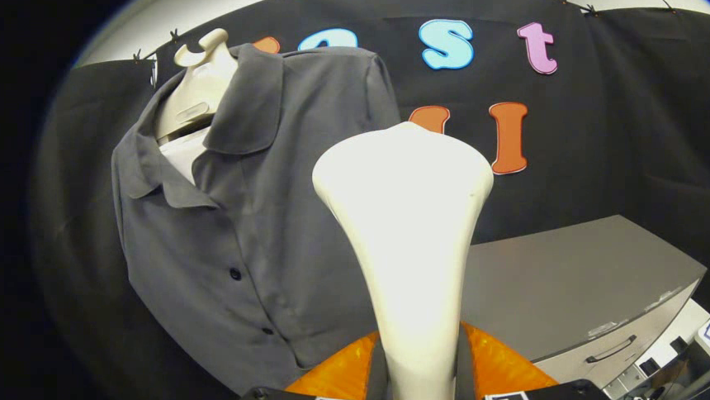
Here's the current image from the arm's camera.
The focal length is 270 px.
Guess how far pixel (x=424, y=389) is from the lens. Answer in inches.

3.9 in

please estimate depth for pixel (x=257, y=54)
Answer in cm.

24.7 cm

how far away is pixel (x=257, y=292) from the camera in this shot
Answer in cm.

31.2 cm

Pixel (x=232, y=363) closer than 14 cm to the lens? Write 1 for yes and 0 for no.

0

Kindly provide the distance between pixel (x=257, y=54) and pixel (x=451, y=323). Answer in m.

0.329 m

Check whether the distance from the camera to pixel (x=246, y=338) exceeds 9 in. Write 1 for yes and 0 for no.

1

